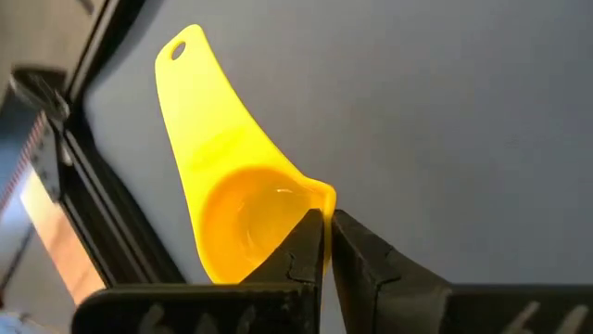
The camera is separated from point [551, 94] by 5.0 inches.
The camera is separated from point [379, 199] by 6.7 inches.
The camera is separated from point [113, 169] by 11.2 inches.
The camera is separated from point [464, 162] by 5.8 inches.
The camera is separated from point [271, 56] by 7.5 inches.
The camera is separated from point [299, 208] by 4.6 inches.
